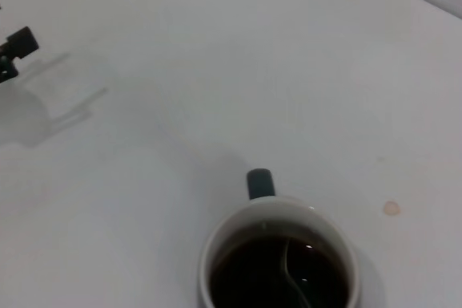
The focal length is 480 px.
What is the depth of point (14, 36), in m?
0.33
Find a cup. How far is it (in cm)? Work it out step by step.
Location: (226, 261)
Edges: (209, 238), (343, 238)
Apparent size = 343 − 209 = 134 px
Actual size ≈ 8.0 cm
Depth = focal length × actual size / apparent size = 480 × 8.0 / 134 = 28.7 cm
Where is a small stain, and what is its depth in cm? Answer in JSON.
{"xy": [390, 207], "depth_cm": 34.6}
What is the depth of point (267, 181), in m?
0.36
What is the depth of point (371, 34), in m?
0.45
